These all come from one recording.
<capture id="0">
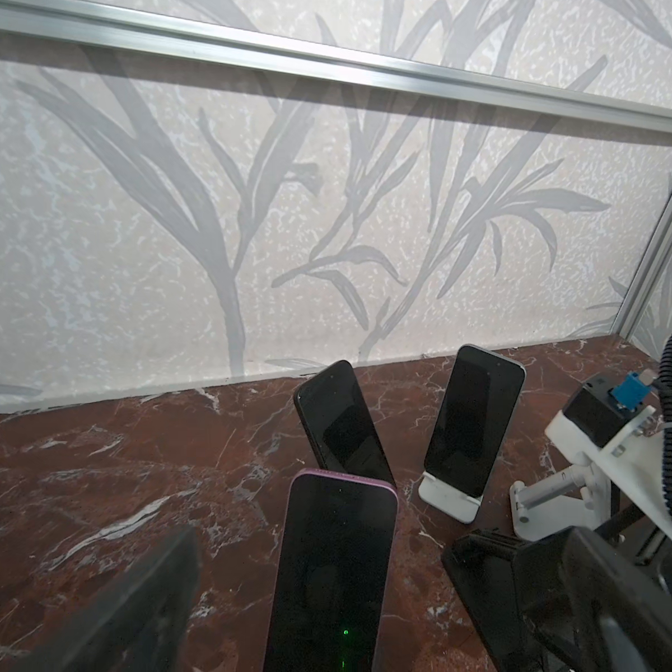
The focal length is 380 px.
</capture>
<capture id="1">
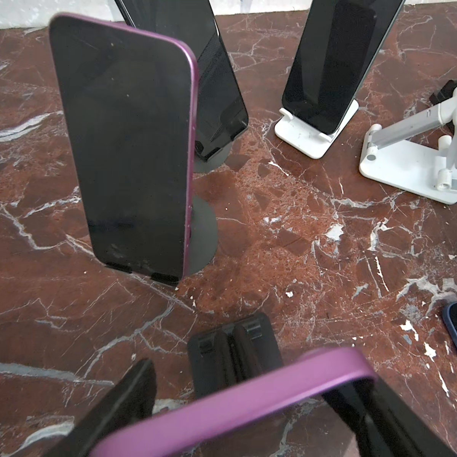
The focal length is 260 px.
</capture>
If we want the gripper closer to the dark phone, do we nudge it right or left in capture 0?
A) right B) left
A
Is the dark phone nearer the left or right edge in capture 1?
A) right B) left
A
